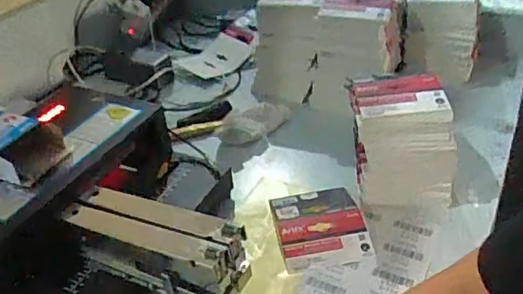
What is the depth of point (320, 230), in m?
0.61
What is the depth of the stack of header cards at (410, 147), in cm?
62.9
